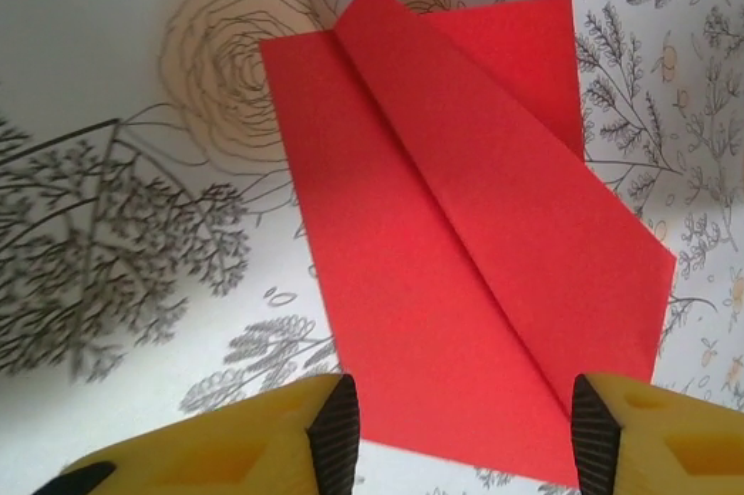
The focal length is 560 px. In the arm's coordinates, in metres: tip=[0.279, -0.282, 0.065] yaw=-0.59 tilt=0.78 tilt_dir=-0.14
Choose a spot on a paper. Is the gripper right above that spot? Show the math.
Paper: at (464, 373)
Spot straight below the gripper: (322, 320)
Gap right in the picture ≈ 0.042 m
Gap up in the picture ≈ -0.025 m
Picture right, in the arm's axes = (cos(yaw), sin(yaw)) = (cos(-0.59), sin(-0.59)) = (0.831, -0.556)
Picture up, in the arm's axes = (-sin(yaw), cos(yaw)) = (0.556, 0.831)
Move = gap right × picture right + gap up × picture up = 0.042 × (0.831, -0.556) + (-0.025) × (0.556, 0.831) = (0.021, -0.044) m
Target = tip + move = (0.279, -0.282) + (0.021, -0.044) = (0.300, -0.326) m
Length of the move = √(0.021² + (-0.044)²) = 0.049 m
Lined up (within 0.02 m)? 0.049 ≥ 0.02, so no
